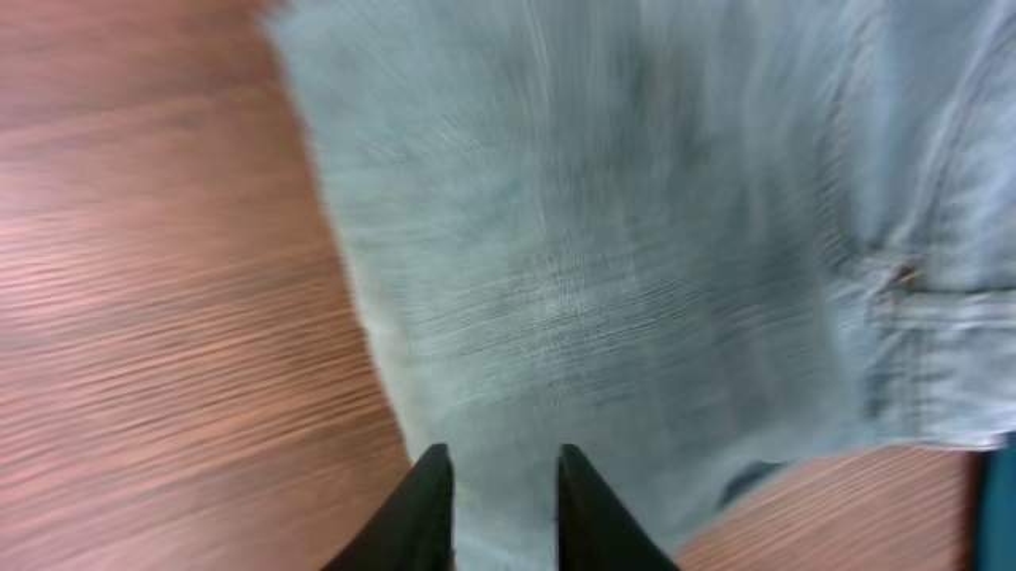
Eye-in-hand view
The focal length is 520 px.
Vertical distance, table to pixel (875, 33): 2.1cm
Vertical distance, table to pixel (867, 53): 1.9cm
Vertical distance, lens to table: 17.6cm
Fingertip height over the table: 9.6cm
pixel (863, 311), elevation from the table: 1.9cm
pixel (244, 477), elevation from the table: 0.0cm
